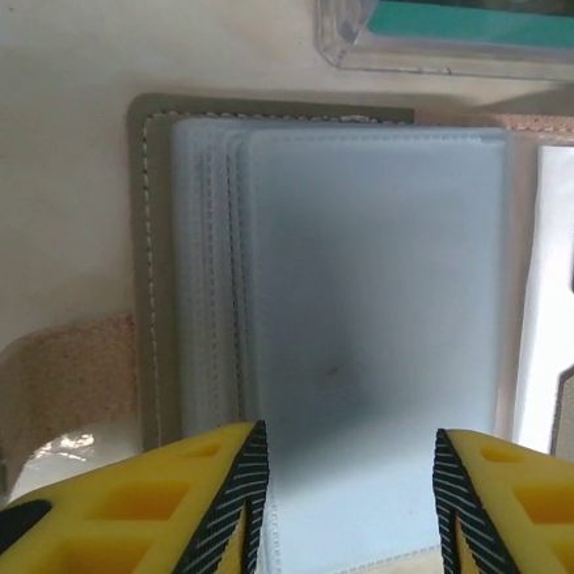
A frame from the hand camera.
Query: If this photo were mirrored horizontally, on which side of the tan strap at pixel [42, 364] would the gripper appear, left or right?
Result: left
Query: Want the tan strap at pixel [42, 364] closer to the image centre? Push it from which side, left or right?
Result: left
